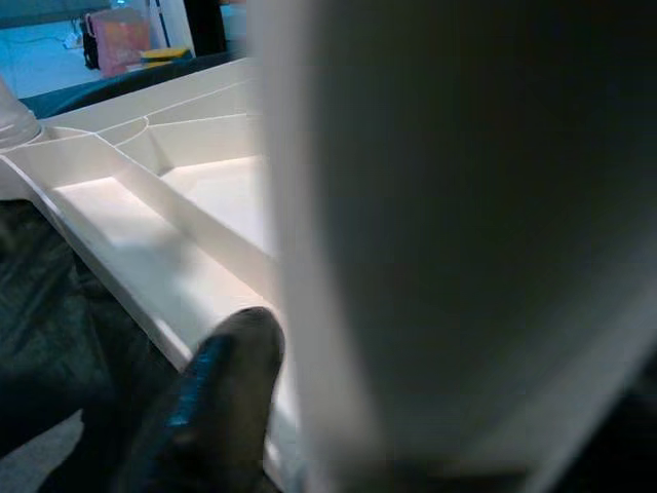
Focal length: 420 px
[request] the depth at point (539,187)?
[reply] 0.083m.
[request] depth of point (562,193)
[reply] 0.087m.
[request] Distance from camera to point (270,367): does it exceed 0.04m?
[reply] Yes.
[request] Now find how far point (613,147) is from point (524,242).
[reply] 0.022m.
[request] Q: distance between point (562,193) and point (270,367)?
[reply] 0.070m.
